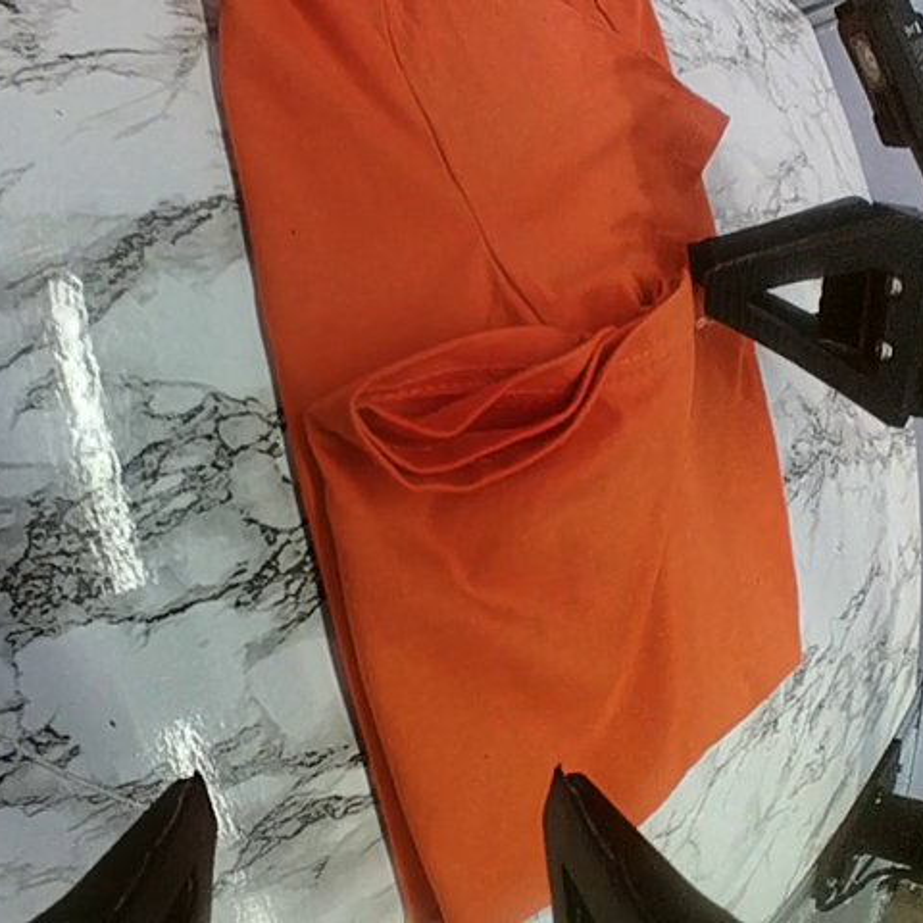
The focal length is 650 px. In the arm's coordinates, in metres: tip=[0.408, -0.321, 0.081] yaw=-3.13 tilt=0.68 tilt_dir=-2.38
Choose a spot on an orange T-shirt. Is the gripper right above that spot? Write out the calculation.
Orange T-shirt: at (539, 475)
Going straight down, the gripper lands at: (234, 692)
Offset right in the picture ≈ 0.079 m
Offset up in the picture ≈ 0.053 m
Picture right, in the arm's axes = (cos(yaw), sin(yaw)) = (cos(-3.13), sin(-3.13)) = (-1.000, -0.012)
Picture up, in the arm's axes = (-sin(yaw), cos(yaw)) = (0.012, -1.000)
Move = offset right × picture right + offset up × picture up = 0.079 × (-1.000, -0.012) + 0.053 × (0.012, -1.000) = (-0.078, -0.054) m
New position = tip + move = (0.408, -0.321) + (-0.078, -0.054) = (0.330, -0.375) m
Distance to move = √((-0.078)² + (-0.054)²) = 0.095 m
Lined up (within 0.02 m)? 0.095 ≥ 0.02, so no
